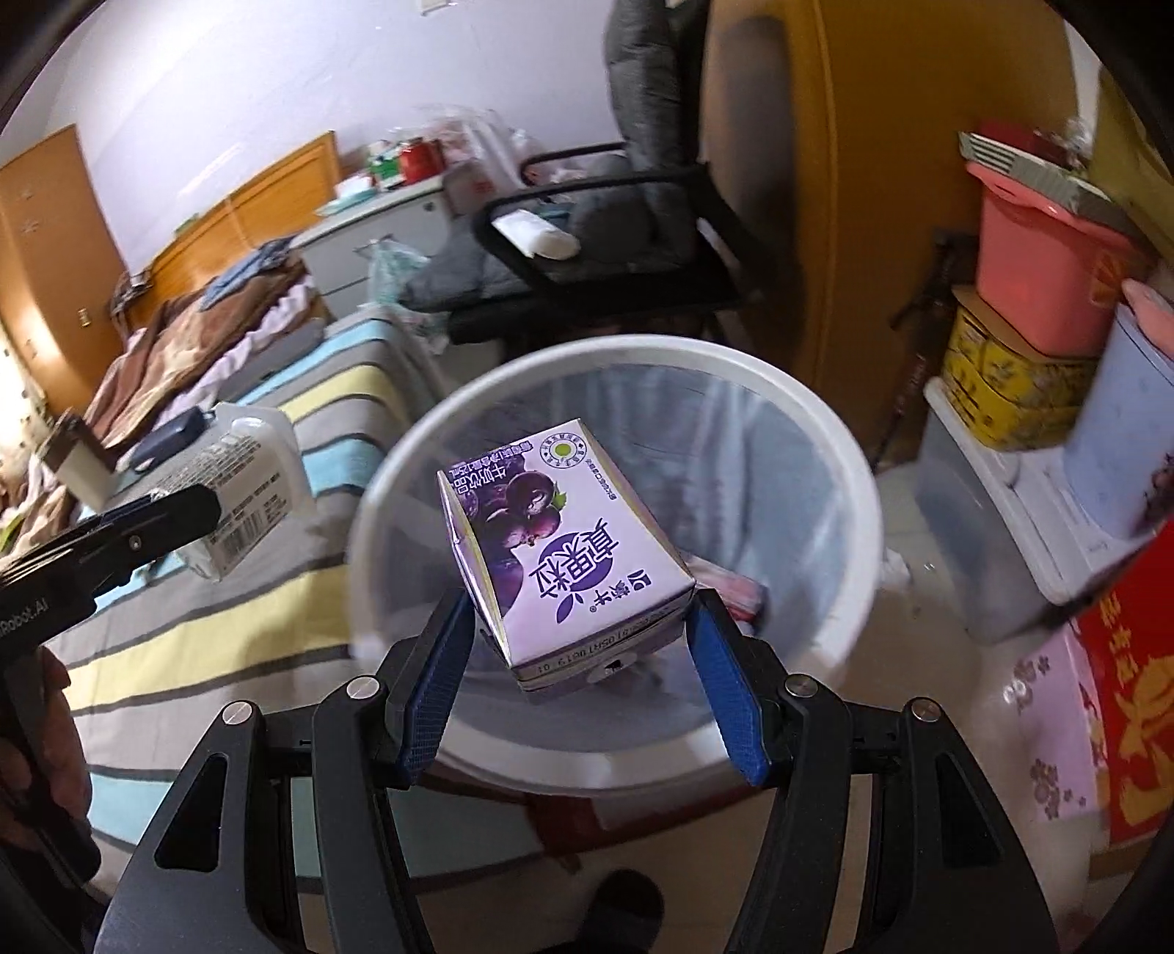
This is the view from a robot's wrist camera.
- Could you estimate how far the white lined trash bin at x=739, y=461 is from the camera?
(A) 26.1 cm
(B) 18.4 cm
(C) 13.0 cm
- A
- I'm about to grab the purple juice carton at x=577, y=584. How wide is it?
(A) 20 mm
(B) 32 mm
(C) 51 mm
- C
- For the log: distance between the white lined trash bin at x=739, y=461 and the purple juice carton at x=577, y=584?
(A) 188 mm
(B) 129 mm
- A
